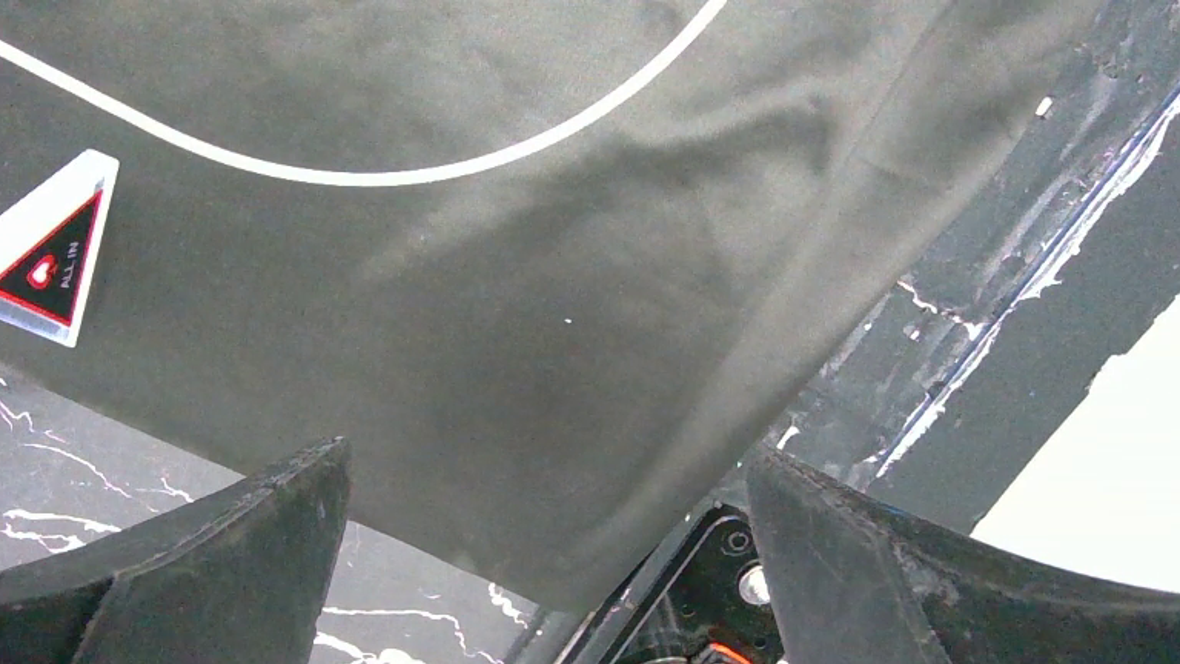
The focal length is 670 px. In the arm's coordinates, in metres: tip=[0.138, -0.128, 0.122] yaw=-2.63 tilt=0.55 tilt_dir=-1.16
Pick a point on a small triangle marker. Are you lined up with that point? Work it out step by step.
Small triangle marker: at (19, 272)
Spot straight below the gripper: (531, 330)
Error right in the picture ≈ -0.153 m
Error up in the picture ≈ 0.030 m
Picture right, in the arm's axes = (cos(yaw), sin(yaw)) = (cos(-2.63), sin(-2.63)) = (-0.872, -0.490)
Picture up, in the arm's axes = (-sin(yaw), cos(yaw)) = (0.490, -0.872)
Move = error right · picture right + error up · picture up = -0.153 · (-0.872, -0.490) + 0.030 · (0.490, -0.872) = (0.148, 0.049) m
Target = tip + move = (0.138, -0.128) + (0.148, 0.049) = (0.286, -0.079) m
Distance to move = √(0.148² + 0.049²) = 0.156 m
Lined up (within 0.02 m)? 0.156 ≥ 0.02, so no
